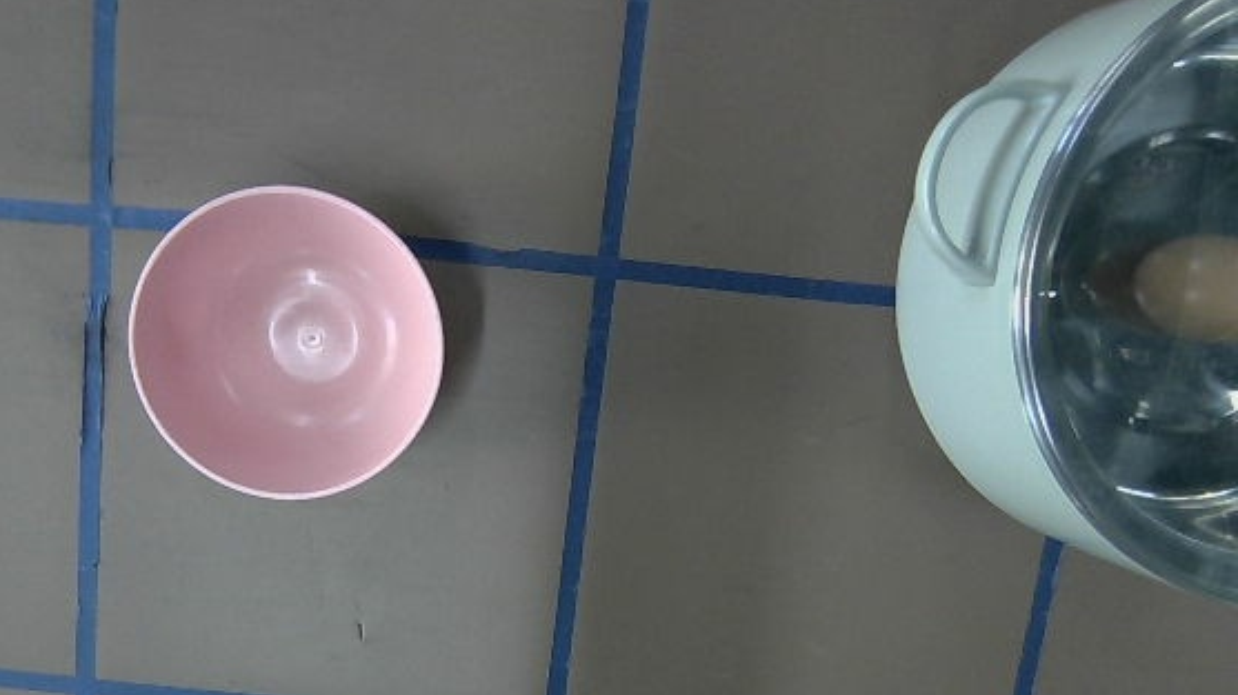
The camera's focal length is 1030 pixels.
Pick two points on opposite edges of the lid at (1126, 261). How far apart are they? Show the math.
True size ≈ 18.3 cm
Edge pixels: (1126, 52), (1126, 556)
Apparent size = 556 − 52 = 504 px
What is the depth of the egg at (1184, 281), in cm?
44.3
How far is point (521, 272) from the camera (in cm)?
48.8
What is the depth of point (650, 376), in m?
0.50
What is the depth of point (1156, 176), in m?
0.44
